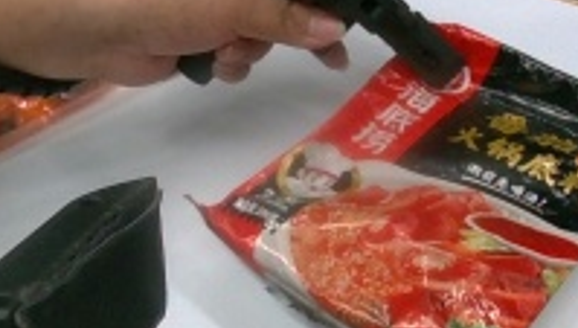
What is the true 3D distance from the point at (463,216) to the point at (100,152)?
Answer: They're about 21.7 centimetres apart.
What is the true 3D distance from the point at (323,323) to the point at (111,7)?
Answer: They're about 16.5 centimetres apart.
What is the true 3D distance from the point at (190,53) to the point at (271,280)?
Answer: They're about 12.0 centimetres apart.
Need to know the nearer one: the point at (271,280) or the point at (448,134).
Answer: The point at (271,280), by the look of it.
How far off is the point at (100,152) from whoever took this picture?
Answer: It's 37.9 centimetres away.
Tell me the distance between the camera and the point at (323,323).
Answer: Roughly 26.4 centimetres.
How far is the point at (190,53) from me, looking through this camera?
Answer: I'd say 31.9 centimetres.
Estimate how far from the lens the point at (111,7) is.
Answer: Roughly 28.8 centimetres from the viewpoint.
